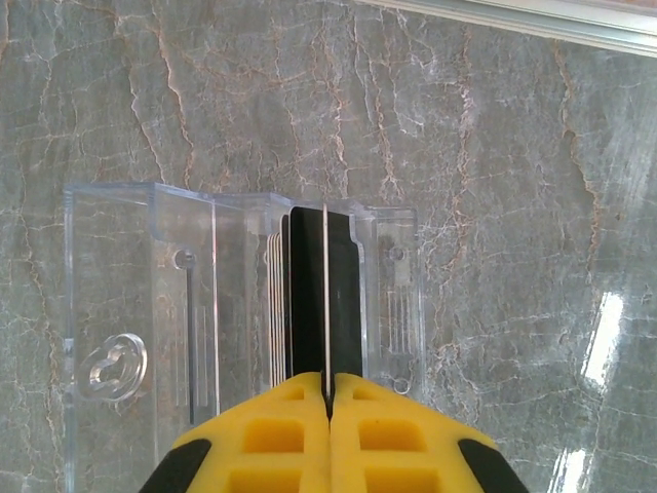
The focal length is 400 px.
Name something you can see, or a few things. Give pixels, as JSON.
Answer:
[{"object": "thin card", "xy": [324, 298]}, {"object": "clear box", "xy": [112, 308]}]

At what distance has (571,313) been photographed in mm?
183

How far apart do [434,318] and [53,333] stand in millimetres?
191

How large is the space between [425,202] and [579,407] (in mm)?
117

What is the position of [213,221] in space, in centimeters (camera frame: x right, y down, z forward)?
(-5.9, -1.1, 19.8)

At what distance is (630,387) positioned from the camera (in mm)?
180

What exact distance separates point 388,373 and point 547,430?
3.02 inches

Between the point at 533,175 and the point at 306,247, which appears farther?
the point at 533,175

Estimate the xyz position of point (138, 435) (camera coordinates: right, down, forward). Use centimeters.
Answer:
(-9.7, 9.6, 19.7)

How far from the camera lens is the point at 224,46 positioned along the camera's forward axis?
0.202 metres

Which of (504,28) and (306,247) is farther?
(504,28)

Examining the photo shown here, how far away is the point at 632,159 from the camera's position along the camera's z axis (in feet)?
0.603

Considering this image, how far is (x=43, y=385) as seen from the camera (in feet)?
0.663

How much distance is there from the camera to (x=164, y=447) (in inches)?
7.72

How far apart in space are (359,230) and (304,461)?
0.140 meters

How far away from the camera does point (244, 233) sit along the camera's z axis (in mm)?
195

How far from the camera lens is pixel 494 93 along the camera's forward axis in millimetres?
190
